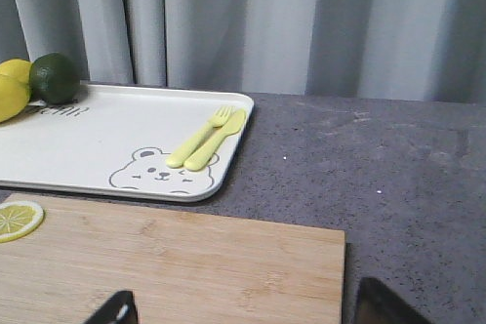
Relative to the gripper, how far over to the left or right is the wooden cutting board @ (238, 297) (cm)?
left 0.6 centimetres
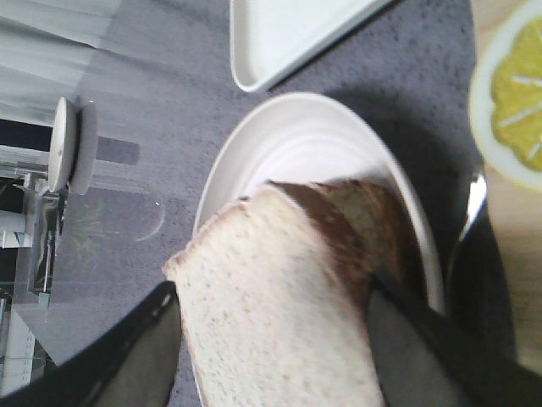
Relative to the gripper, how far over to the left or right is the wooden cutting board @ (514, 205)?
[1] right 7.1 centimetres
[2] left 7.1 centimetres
1
